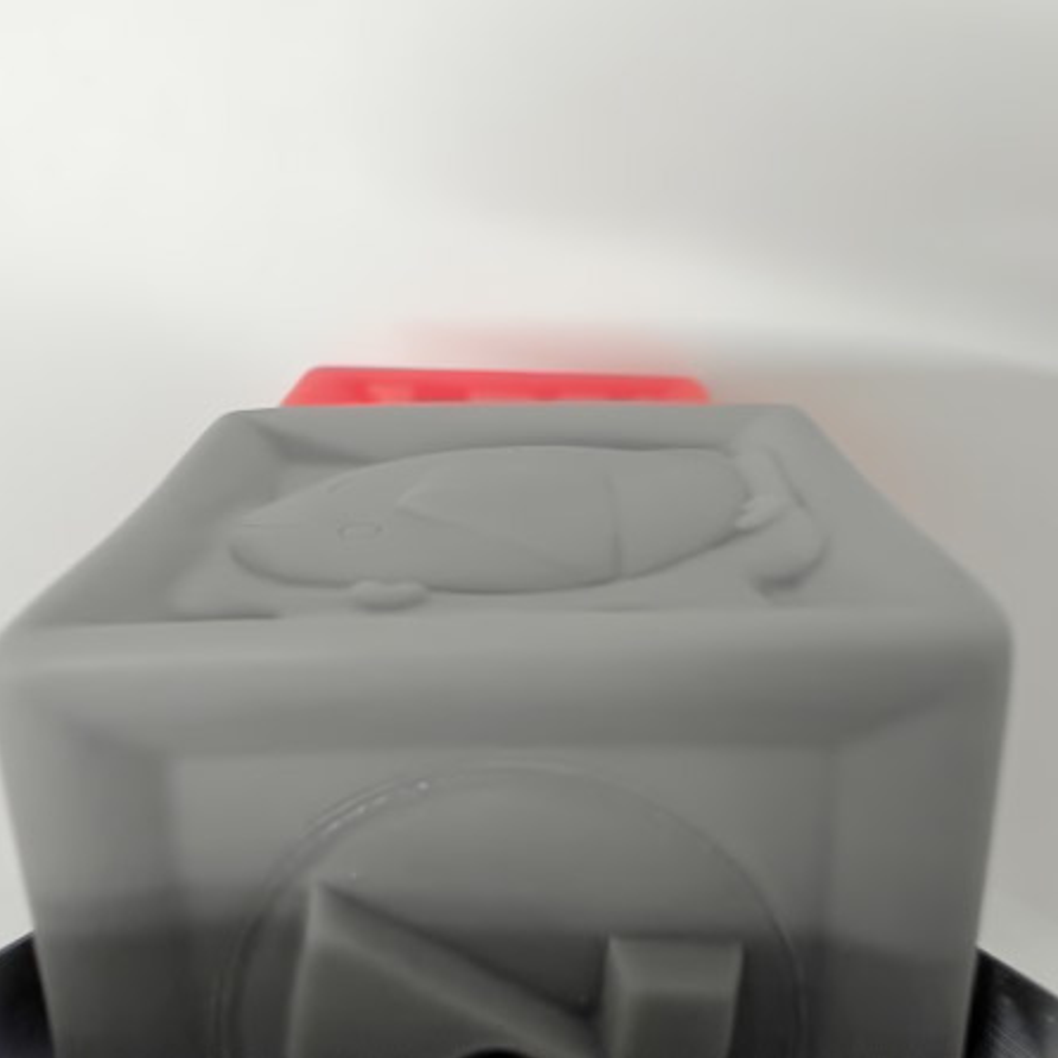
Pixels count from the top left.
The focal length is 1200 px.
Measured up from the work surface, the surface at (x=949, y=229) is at 0.00 m.
